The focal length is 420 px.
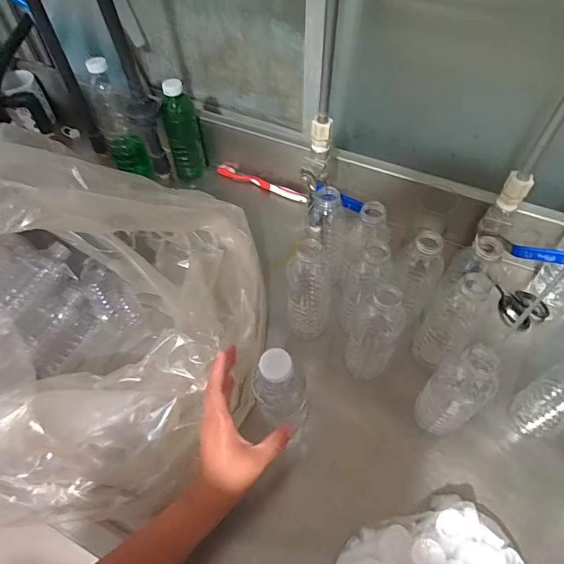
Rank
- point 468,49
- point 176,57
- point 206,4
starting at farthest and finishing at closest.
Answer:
point 176,57, point 206,4, point 468,49

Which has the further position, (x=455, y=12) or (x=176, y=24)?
(x=176, y=24)

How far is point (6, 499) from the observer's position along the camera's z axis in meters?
0.477

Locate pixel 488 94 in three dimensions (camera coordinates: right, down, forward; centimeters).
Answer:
(30.5, -27.6, 62.2)

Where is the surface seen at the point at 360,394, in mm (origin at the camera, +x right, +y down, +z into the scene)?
(114, 165, 618)

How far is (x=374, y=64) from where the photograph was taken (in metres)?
0.644

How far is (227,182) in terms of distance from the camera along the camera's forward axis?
817 millimetres

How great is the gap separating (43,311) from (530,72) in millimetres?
768

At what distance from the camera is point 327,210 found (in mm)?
531

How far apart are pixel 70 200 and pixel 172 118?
307 millimetres

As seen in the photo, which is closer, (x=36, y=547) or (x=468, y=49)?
(x=468, y=49)

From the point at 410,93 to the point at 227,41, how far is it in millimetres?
352

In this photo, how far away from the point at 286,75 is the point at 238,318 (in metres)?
0.476

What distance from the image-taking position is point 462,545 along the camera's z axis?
422mm

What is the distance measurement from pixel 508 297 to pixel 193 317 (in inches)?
17.86

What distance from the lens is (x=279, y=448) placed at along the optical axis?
425mm

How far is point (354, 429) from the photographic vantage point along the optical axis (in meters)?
0.591

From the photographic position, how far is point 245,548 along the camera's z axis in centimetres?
51.0

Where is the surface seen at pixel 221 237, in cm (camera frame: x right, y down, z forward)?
(-9.5, -6.9, 66.5)

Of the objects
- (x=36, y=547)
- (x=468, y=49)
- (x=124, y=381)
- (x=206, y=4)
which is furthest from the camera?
(x=36, y=547)

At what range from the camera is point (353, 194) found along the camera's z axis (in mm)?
684

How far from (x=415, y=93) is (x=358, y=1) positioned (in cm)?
15.4

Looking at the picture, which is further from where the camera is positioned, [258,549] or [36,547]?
[36,547]
